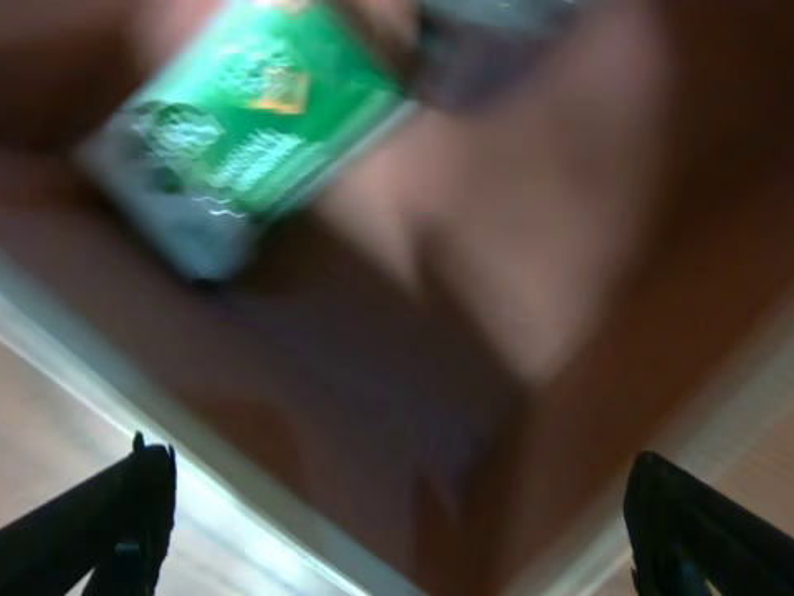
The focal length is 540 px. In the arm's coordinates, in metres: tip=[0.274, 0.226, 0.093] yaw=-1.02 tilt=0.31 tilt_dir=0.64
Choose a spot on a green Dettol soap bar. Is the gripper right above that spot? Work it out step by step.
Green Dettol soap bar: at (277, 98)
Going straight down, the gripper lands at: (408, 354)
Offset right in the picture ≈ -0.039 m
Offset up in the picture ≈ 0.085 m
Picture right, in the arm's axes = (cos(yaw), sin(yaw)) = (cos(-1.02), sin(-1.02)) = (0.523, -0.852)
Picture up, in the arm's axes = (-sin(yaw), cos(yaw)) = (0.852, 0.523)
Move = offset right × picture right + offset up × picture up = -0.039 × (0.523, -0.852) + 0.085 × (0.852, 0.523) = (0.052, 0.078) m
Goal = tip + move = (0.274, 0.226) + (0.052, 0.078) = (0.326, 0.304) m
Length of the move = √(0.052² + 0.078²) = 0.094 m
Lined up (within 0.02 m)? 0.094 ≥ 0.02, so no
